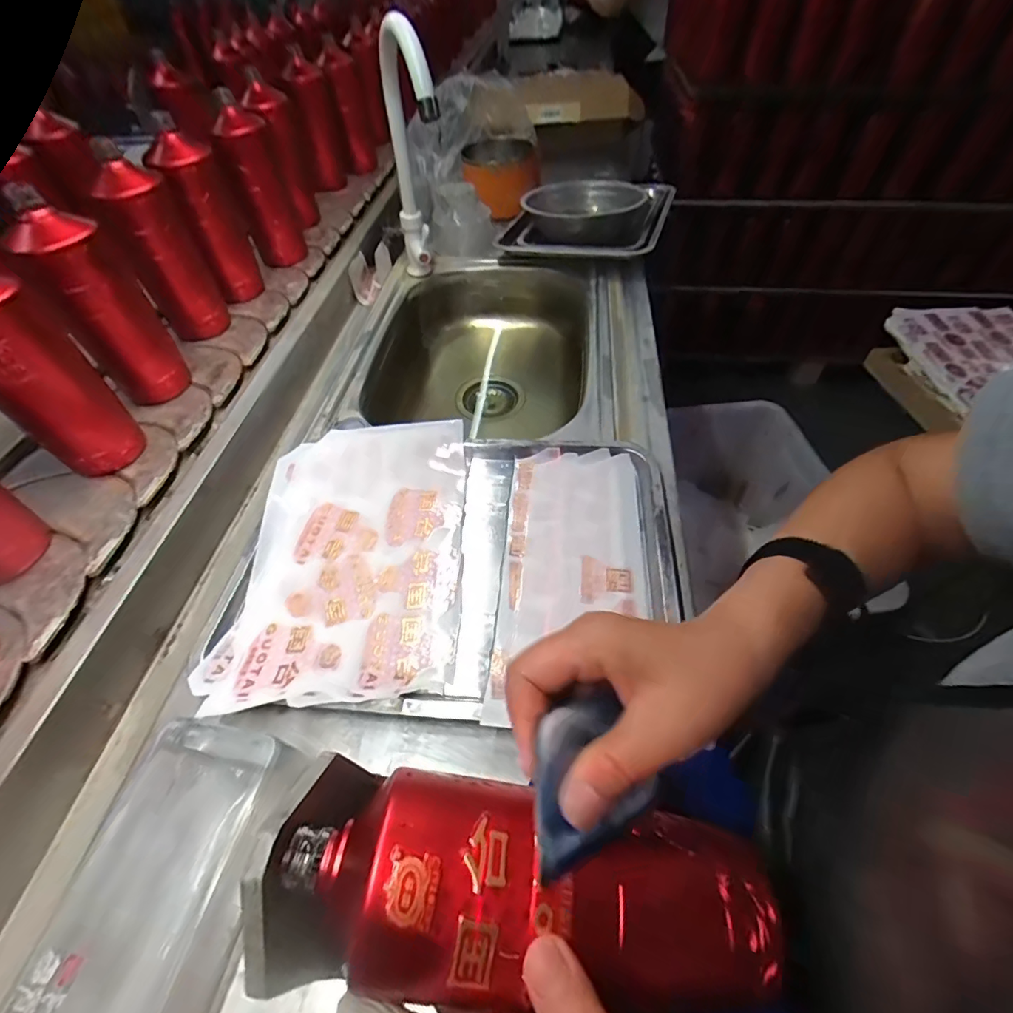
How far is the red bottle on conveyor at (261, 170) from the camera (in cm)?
73.0
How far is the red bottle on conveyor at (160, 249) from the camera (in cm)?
60.1
